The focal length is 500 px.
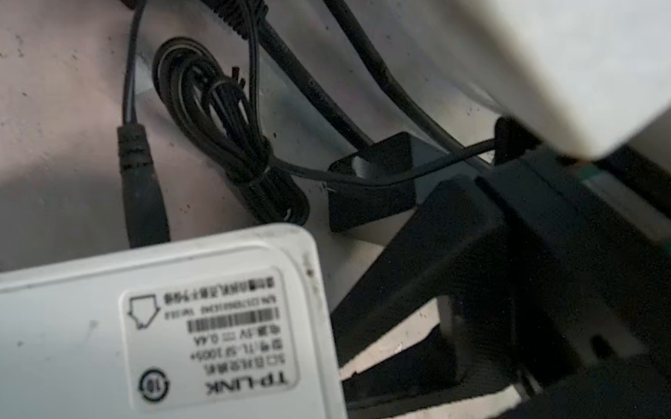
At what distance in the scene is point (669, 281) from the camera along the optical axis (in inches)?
3.89

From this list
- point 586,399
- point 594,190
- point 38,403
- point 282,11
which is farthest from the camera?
point 282,11

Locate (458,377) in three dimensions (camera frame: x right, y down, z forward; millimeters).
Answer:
(32, 44, 146)

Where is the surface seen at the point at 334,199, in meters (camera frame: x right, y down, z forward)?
(-0.002, -0.002, 0.190)

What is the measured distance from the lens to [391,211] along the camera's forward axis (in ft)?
0.584

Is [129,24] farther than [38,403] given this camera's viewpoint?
Yes

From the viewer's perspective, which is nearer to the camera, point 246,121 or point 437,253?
point 437,253

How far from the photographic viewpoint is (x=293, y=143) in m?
0.184

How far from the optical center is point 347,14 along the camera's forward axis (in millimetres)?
208

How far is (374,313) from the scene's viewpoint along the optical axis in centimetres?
11.9

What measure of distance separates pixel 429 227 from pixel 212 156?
0.197 ft

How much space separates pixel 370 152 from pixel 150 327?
0.419 feet

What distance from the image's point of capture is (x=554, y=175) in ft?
0.397

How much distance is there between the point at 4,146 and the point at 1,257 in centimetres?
2.5

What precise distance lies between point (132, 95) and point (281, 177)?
4.9 centimetres

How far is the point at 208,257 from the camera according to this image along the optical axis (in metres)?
0.080

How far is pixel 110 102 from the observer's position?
128mm

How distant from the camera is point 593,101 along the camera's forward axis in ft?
0.185

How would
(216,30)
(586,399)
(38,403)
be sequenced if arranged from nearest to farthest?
1. (38,403)
2. (586,399)
3. (216,30)

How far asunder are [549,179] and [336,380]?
67 millimetres

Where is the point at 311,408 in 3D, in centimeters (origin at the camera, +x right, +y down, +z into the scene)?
(-0.4, 3.0, 7.8)

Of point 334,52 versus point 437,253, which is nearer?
point 437,253

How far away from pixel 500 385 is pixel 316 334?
0.093 m
